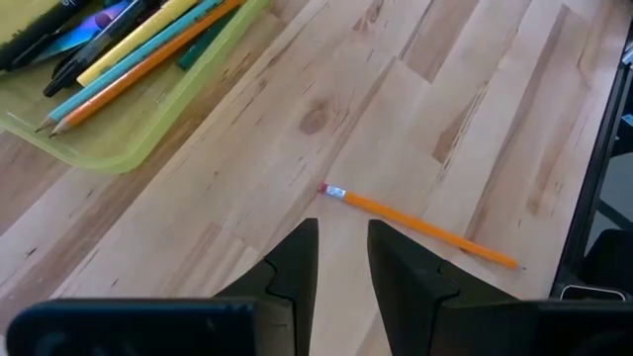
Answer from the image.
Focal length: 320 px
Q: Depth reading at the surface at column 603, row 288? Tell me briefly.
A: That's 24.0 centimetres.
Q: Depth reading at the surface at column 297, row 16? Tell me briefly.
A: That's 27.4 centimetres.
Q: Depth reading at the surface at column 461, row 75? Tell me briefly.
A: That's 30.5 centimetres.
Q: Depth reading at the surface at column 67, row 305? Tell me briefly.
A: That's 3.5 centimetres.
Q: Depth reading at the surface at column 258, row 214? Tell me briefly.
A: That's 22.6 centimetres.
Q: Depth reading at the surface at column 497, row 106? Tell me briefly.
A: That's 30.8 centimetres.
